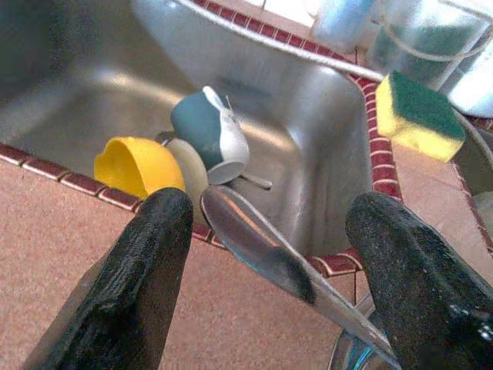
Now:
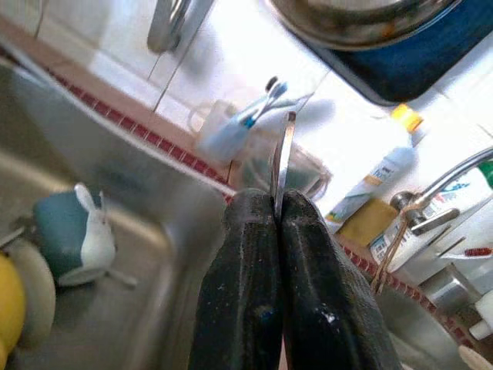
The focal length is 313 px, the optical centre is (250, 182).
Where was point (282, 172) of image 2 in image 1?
moved
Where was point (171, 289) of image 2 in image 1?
[307, 186]
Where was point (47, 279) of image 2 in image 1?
[197, 163]
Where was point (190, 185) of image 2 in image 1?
[315, 74]
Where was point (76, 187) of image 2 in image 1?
[204, 89]
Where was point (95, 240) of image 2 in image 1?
[230, 136]
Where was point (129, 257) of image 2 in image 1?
[260, 162]
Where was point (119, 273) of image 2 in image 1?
[253, 176]
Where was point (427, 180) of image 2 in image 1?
out of view
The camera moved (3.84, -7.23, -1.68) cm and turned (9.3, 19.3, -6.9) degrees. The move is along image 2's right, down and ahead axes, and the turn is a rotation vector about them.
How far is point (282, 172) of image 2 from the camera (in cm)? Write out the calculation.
Same point in image 1: it moved, so can't triangulate
Depth ≈ 8.9 cm
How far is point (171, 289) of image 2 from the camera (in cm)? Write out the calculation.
Same point in image 1: (307, 186)
Lens distortion: small
Corrected for the turn = (307, 186) rotated by (-9.3, -19.3, 6.9) degrees = (197, 238)
Shift in y = 238 − 289 = -51 px
Pixels from centre = 238 − 182 = 56 px
Depth = (focal length × move down − pixels from centre × move ahead) ÷ shift = (313 × (-7.23) − 56 × (-1.68)) ÷ (-51) = (-2262.99 − (-94.08)) ÷ (-51) = -2168.91 ÷ (-51) = 42.5 cm
